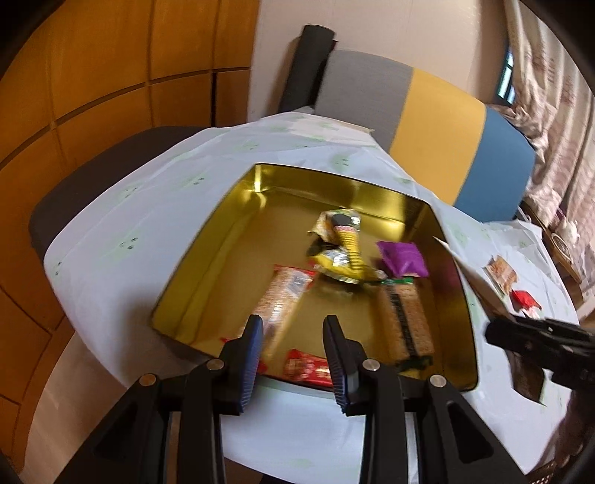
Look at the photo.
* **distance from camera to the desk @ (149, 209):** 29.5 cm
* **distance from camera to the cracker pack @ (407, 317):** 20.3 cm
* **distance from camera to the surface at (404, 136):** 79.3 cm
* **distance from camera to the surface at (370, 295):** 23.7 cm
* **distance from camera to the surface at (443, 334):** 20.3 cm
